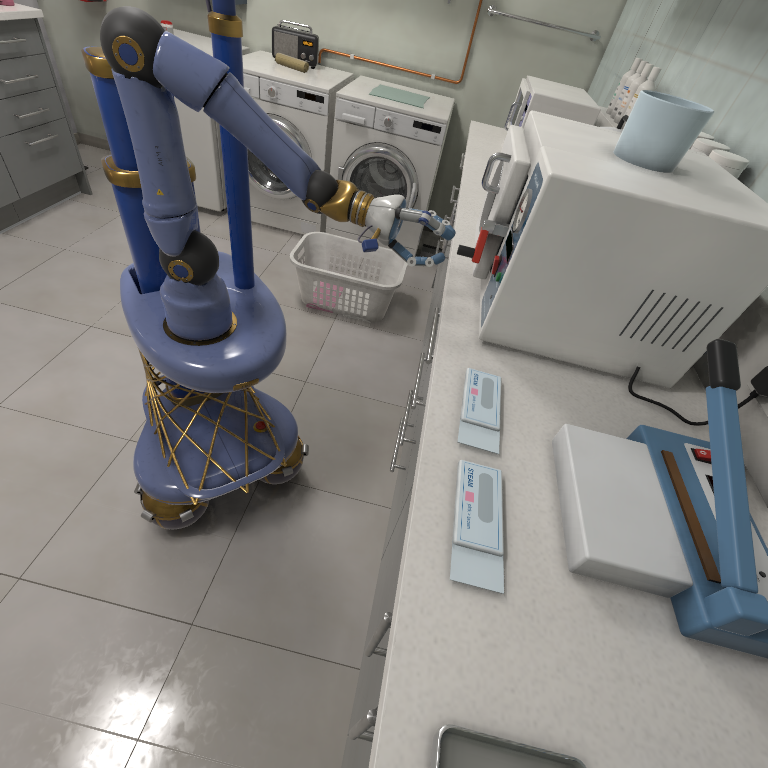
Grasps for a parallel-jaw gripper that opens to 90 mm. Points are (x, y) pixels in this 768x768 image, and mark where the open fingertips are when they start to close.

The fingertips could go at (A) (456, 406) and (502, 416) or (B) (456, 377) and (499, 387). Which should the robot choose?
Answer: A

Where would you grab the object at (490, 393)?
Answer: [[454, 403], [504, 416]]

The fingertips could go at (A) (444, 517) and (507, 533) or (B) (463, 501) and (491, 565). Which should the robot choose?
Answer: A

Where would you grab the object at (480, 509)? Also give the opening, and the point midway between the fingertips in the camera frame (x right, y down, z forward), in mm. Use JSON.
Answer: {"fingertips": [[444, 513], [508, 530]], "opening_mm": 80, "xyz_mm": [113, 168, 512]}

